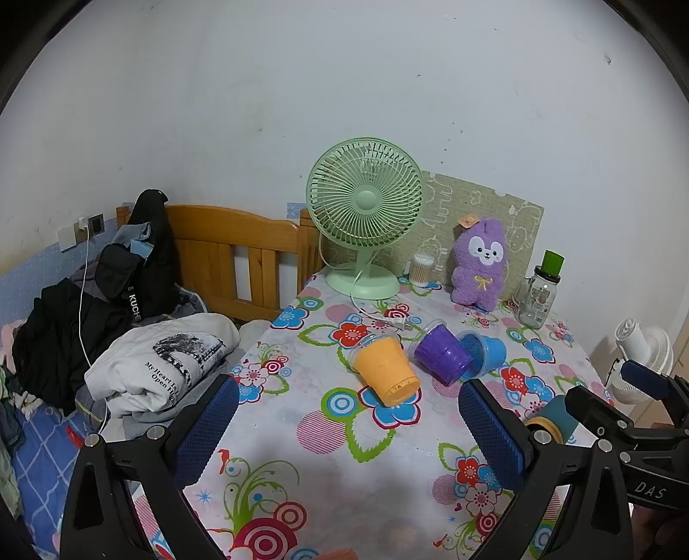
Q: Which has the lower depth value, the purple plush toy or the cloth @ (x=149, y=368)?
A. the purple plush toy
B. the cloth
A: B
Q: Which has the lower depth value, the green fan or the orange cup @ (x=379, y=358)?
A. the orange cup
B. the green fan
A: A
Q: Estimate depth: the blue cup @ (x=489, y=353).
A. 14.6 cm
B. 34.1 cm
C. 9.5 cm
D. 22.3 cm
A: B
